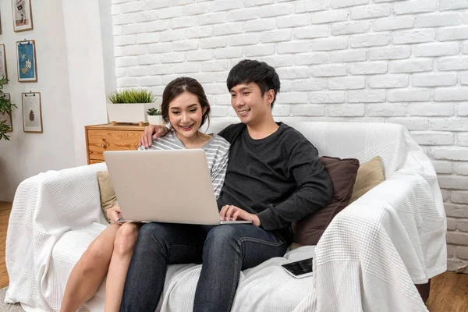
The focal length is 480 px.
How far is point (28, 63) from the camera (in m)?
3.991
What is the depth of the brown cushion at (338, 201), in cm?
183.3
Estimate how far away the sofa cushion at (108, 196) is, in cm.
219.9
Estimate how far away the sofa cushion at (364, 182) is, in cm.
191.0
